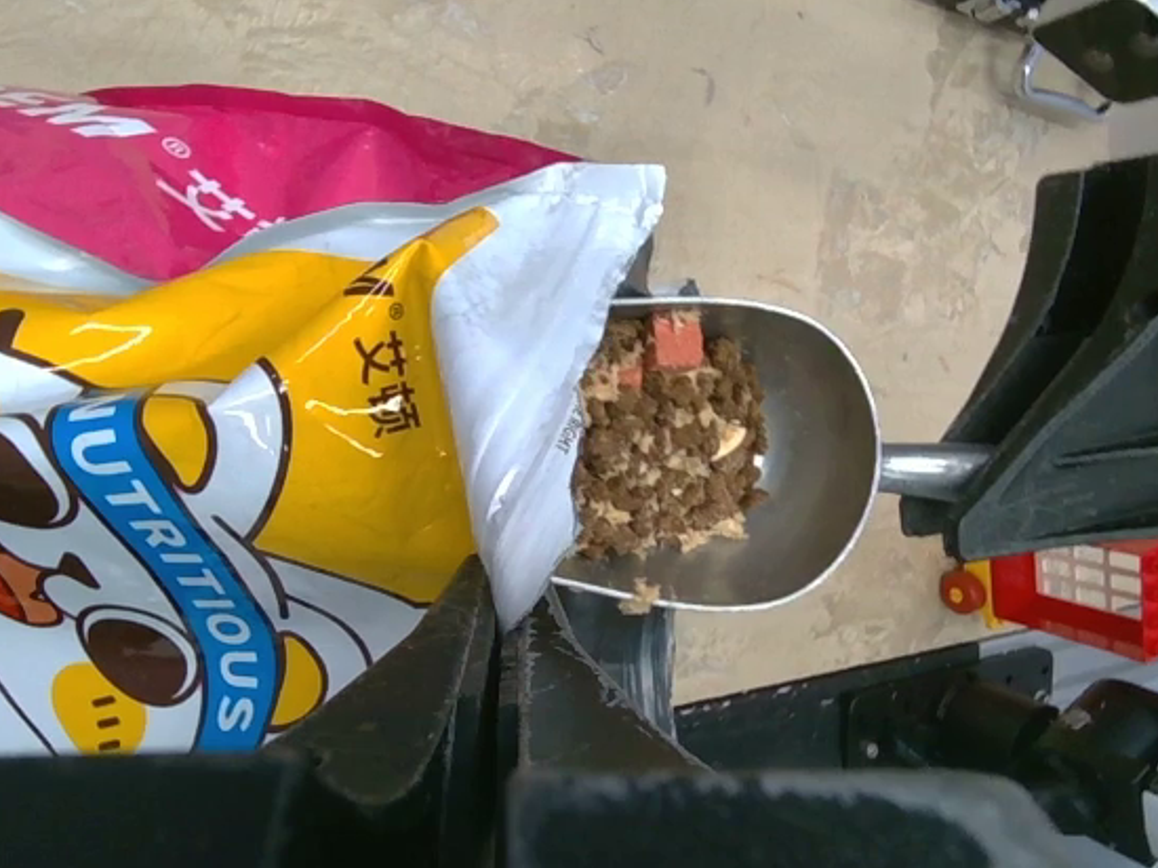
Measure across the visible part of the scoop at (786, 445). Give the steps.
Actual size ~ 7.8 cm
Opposite edges: (751, 610), (813, 321)
Size in pixels = sqrt((813 - 751)**2 + (610 - 321)**2) = 296 px
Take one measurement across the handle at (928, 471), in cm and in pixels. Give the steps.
Actual size ~ 2.8 cm
Opposite edges: (879, 471), (975, 471)
Size in pixels = 975 - 879 = 96 px
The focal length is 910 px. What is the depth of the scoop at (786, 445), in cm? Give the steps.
Depth = focal length * actual size / size in pixels = 910 * 7.8 / 296 = 24.0 cm
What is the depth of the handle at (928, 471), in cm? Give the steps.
Depth = focal length * actual size / size in pixels = 910 * 2.8 / 96 = 26.5 cm
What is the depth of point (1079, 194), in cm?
27.0
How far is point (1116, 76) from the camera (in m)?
0.273
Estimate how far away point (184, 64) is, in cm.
35.5
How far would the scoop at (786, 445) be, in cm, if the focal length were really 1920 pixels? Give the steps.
Depth = focal length * actual size / size in pixels = 1920 * 7.8 / 296 = 50.6 cm
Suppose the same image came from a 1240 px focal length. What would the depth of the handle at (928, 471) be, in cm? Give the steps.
Depth = focal length * actual size / size in pixels = 1240 * 2.8 / 96 = 36.2 cm
